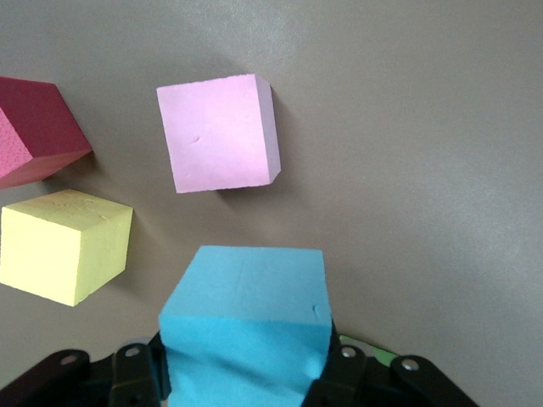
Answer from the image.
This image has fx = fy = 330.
Q1. Tell me the distance from the viewpoint to the dark red block located at (x=33, y=126). (in centimetres)
A1. 22.3 cm

Q2. What's the 3D distance the dark red block located at (x=33, y=126) to the yellow block located at (x=64, y=243), in centimetres?
A2. 8.3 cm

Q3. Estimate the camera's range to the yellow block located at (x=64, y=243). (in centimetres)
A3. 21.9 cm

